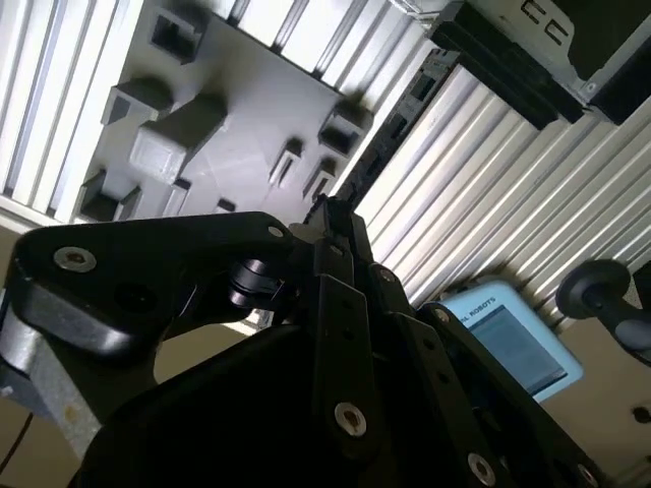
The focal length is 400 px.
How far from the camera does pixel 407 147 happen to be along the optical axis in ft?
1.24

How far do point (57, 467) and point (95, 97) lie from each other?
193.2cm

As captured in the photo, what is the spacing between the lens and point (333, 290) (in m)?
0.09

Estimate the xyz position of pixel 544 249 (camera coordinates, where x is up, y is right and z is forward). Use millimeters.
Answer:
(-7, 240, 435)

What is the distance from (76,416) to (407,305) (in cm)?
7.8

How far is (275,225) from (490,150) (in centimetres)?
32.8

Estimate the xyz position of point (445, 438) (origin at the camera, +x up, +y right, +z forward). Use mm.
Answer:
(-32, 20, 66)

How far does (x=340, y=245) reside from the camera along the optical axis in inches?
4.77

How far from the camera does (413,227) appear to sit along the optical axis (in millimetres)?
418

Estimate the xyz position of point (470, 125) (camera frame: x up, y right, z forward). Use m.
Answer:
(0.108, 0.134, 0.368)

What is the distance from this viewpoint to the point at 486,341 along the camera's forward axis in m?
0.46

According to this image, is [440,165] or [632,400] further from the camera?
[632,400]

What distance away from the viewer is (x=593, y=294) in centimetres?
44.2

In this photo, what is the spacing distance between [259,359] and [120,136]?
13.85 inches

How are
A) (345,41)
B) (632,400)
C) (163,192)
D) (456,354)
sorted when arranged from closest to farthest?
(456,354) < (345,41) < (163,192) < (632,400)

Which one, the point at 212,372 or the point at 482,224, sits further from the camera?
the point at 482,224

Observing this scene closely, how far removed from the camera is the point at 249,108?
0.35 metres

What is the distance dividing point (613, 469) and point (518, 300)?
2.33m

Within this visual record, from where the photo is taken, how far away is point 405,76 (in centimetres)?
34.6

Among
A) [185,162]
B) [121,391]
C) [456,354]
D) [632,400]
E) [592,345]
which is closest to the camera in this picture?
[121,391]

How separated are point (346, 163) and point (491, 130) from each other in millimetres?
138

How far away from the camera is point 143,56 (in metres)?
0.33

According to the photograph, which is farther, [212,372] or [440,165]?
[440,165]
